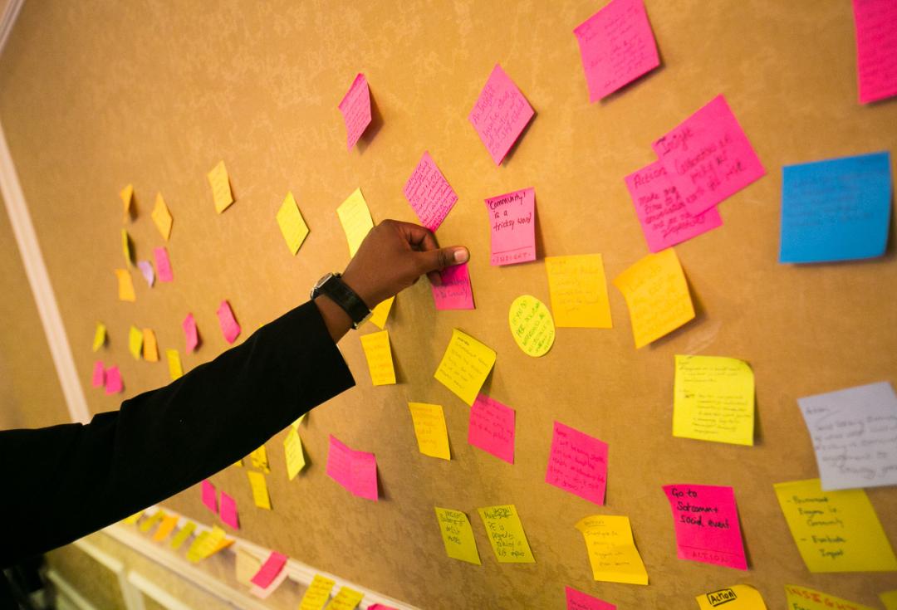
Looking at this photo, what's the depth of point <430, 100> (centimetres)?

69.3 cm

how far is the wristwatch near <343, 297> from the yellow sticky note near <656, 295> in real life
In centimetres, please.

30.7 cm

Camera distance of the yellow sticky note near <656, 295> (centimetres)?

56.3 cm

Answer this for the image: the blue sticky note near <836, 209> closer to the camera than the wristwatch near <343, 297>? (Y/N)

Y

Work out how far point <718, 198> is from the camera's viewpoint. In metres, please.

0.522 m

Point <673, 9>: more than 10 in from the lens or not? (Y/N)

Y

